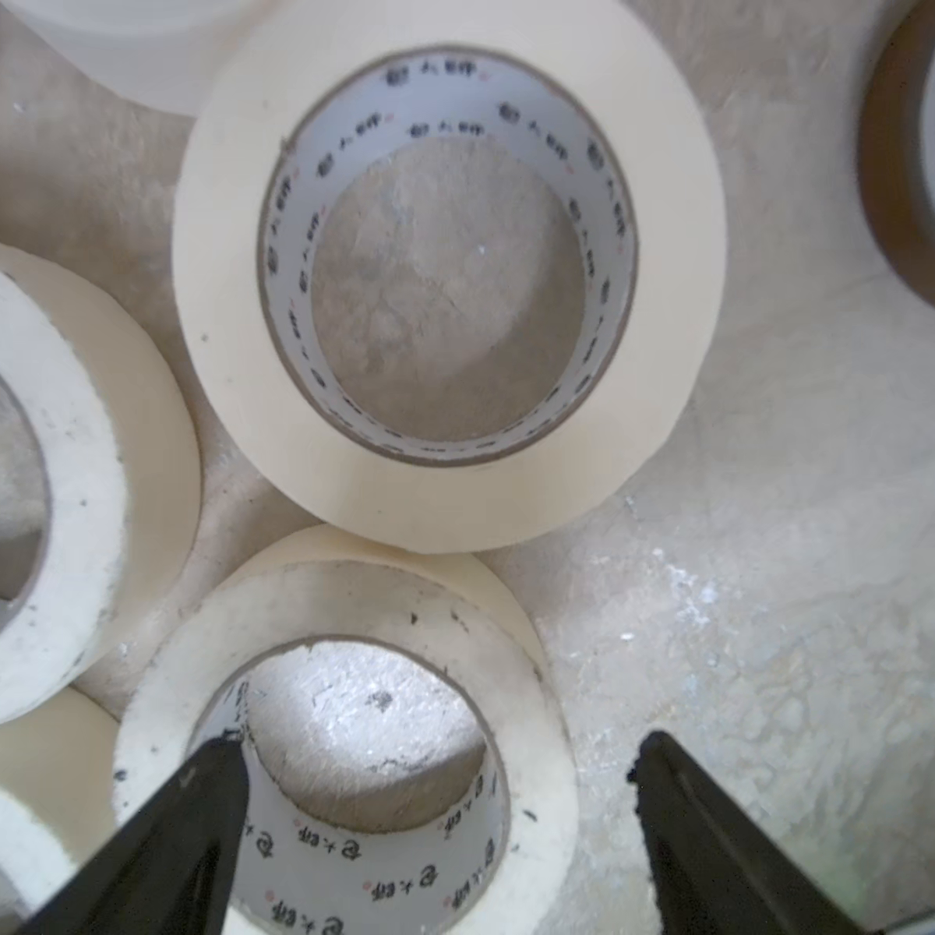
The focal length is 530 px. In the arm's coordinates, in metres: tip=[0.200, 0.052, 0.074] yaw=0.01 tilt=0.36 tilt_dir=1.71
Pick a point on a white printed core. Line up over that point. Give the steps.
White printed core: pixel (360, 869)
Spot straight below the gripper: (441, 695)
Gap right in the image ≈ -0.025 m
Gap up in the image ≈ -0.068 m
Image right, in the arm's axes = (cos(yaw), sin(yaw)) = (cos(0.01), sin(0.01)) = (1.000, 0.010)
Image up, in the arm's axes = (-sin(yaw), cos(yaw)) = (-0.010, 1.000)
Move = gap right × image right + gap up × image up = -0.025 × (1.000, 0.010) + (-0.068) × (-0.010, 1.000) = (-0.024, -0.068) m
Target = tip + move = (0.200, 0.052) + (-0.024, -0.068) = (0.176, -0.016) m
Distance to move = √((-0.024)² + (-0.068)²) = 0.072 m
Lined up before moving (within 0.02 m)? 0.072 ≥ 0.02, so no
